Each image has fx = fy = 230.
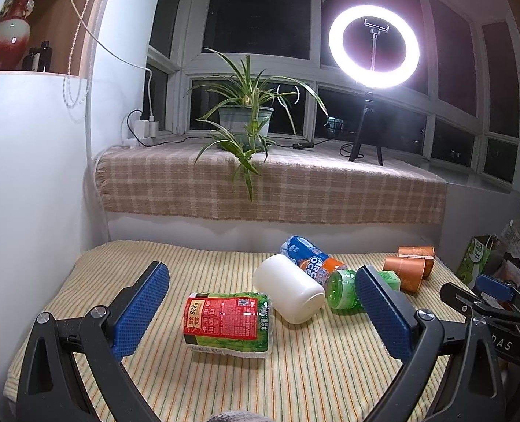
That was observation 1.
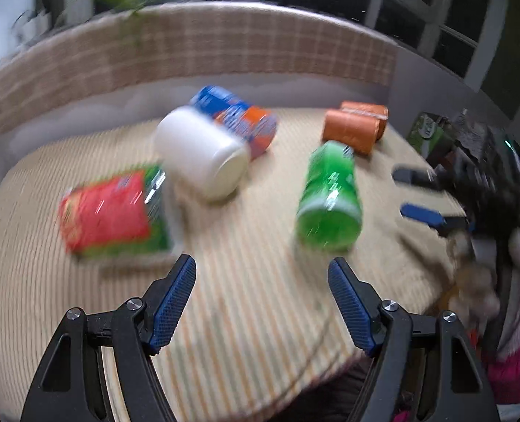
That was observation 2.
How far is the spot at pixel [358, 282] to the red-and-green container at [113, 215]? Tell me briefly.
roughly 6.1 inches
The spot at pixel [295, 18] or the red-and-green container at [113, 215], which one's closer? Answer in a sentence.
The red-and-green container at [113, 215] is the nearer one.
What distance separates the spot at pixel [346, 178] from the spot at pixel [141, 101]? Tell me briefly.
About 13.9 inches apart.
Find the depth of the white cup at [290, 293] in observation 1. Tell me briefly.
Somewhere near 11.2 inches.
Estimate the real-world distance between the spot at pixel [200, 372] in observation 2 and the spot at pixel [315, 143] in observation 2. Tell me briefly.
Just about 13.3 inches.
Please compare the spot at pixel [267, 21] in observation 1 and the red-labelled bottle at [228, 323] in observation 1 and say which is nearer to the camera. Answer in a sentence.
The red-labelled bottle at [228, 323] in observation 1 is nearer the lens.
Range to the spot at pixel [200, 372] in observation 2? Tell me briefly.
5.6 inches, roughly.
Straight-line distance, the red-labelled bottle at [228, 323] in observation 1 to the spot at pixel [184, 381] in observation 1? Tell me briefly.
Somewhere around 3.9 inches.
